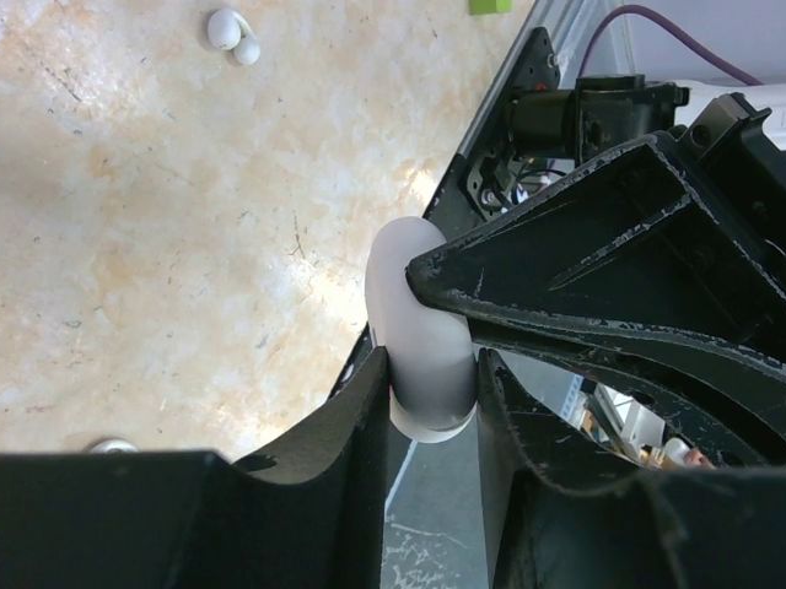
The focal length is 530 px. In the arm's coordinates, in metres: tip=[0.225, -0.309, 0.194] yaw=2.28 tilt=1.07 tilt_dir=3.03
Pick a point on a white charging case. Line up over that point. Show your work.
White charging case: pixel (413, 307)
Spot straight below the gripper: (135, 282)
Offset right in the image ≈ -0.007 m (measured parallel to the ground, though from here the point appears right of the landing spot)
Offset up in the image ≈ 0.018 m (measured parallel to the ground, though from here the point appears below the landing spot)
Image right, in the arm's axes = (cos(yaw), sin(yaw)) = (cos(2.28), sin(2.28)) = (-0.651, 0.759)
Image up, in the arm's axes = (-sin(yaw), cos(yaw)) = (-0.759, -0.651)
Move = offset right × image right + offset up × image up = -0.007 × (-0.651, 0.759) + 0.018 × (-0.759, -0.651) = (-0.009, -0.017) m
Target = tip + move = (0.225, -0.309) + (-0.009, -0.017) = (0.216, -0.326) m
Length of the move = √((-0.009)² + (-0.017)²) = 0.019 m
Lined up before moving (within 0.02 m)? 0.019 < 0.02, so yes
